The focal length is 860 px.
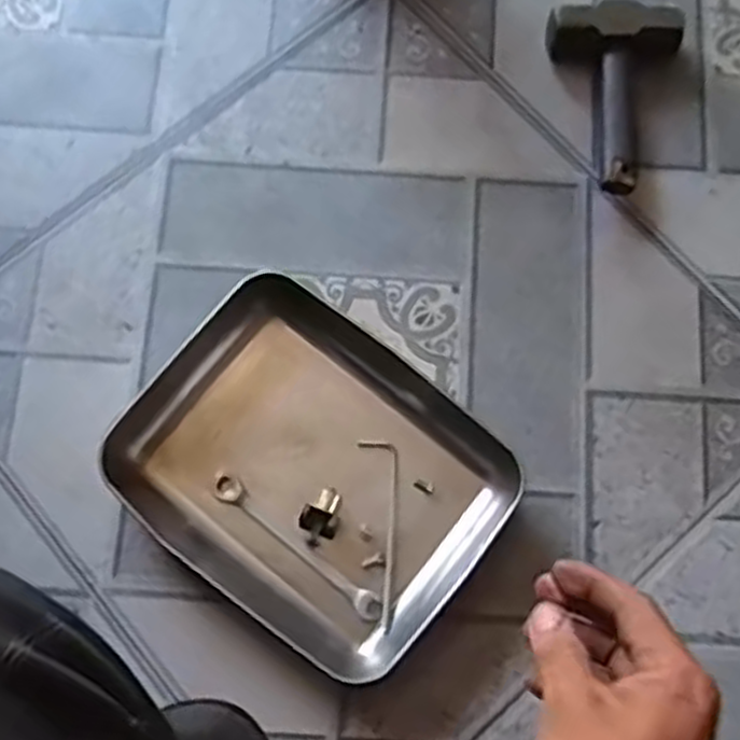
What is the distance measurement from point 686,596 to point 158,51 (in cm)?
60.3

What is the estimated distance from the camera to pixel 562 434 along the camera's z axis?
64.7 centimetres

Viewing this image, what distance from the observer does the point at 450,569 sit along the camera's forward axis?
603 mm

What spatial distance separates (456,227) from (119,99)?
0.301 meters

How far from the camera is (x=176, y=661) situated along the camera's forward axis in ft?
1.989

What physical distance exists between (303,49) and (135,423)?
0.352 meters

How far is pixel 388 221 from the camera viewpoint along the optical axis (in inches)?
27.34

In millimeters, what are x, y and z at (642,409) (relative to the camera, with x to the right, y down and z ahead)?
(207, 30, 652)

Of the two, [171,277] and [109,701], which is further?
[171,277]

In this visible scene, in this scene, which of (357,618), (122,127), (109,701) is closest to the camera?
(109,701)

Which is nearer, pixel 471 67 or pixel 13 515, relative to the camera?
pixel 13 515

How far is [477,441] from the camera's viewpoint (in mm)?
649

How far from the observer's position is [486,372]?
2.165ft

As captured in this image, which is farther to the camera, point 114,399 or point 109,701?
point 114,399

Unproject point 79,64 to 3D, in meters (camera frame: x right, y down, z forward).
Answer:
(-0.246, -0.259, 0.728)

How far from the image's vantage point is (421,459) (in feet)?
2.084

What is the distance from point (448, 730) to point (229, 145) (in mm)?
478

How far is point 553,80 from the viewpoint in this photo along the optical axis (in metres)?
0.726

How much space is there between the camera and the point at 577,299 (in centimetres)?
67.6

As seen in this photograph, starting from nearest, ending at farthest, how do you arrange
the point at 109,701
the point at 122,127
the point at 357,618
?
the point at 109,701
the point at 357,618
the point at 122,127

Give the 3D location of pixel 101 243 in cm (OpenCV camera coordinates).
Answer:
(-21.3, -10.0, 68.3)

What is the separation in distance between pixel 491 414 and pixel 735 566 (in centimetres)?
20.7

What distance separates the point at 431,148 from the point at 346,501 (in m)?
0.298
